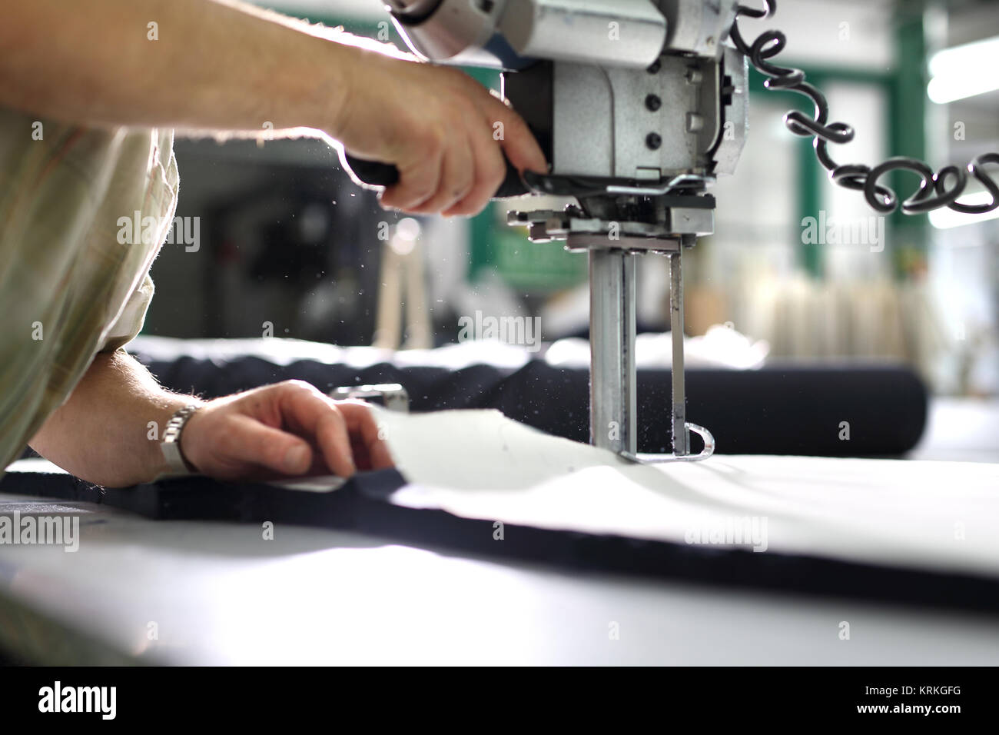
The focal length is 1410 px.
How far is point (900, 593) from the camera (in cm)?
72.7
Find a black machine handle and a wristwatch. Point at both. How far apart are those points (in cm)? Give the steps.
Black machine handle: pixel (392, 175), depth ~ 95.8 cm
Wristwatch: pixel (175, 443), depth ~ 102.0 cm
Difference across the image ~ 24.5 cm
Depth difference = 102.0 - 95.8 = 6.2 cm
Straight-line distance = sqrt(difference across the image**2 + depth difference**2) = sqrt(24.5**2 + 6.2**2) = 25.3 cm
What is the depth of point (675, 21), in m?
1.005
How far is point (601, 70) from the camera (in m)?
1.016
